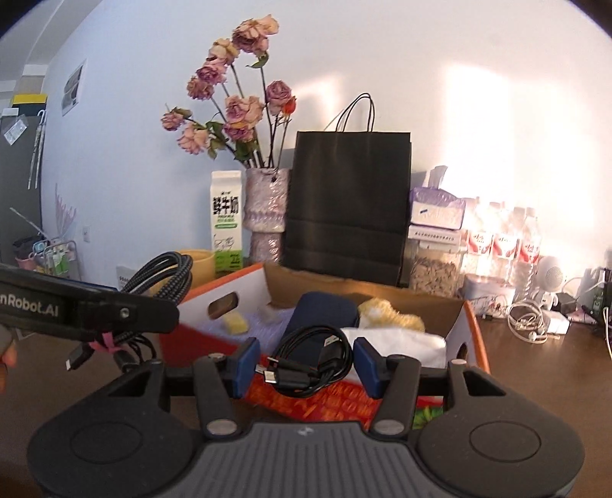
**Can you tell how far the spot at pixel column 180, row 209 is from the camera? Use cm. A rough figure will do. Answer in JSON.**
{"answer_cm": 90}

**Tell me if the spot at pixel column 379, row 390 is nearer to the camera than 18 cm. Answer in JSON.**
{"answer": true}

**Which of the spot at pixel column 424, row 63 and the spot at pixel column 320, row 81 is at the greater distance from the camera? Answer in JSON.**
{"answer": "spot at pixel column 320, row 81"}

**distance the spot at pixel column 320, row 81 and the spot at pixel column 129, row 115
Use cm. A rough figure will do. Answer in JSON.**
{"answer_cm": 88}

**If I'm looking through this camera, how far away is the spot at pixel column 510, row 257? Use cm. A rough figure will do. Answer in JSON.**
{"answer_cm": 50}

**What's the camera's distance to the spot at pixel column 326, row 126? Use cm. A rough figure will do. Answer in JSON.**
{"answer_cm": 64}

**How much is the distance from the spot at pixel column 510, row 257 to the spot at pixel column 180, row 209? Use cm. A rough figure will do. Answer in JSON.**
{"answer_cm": 98}

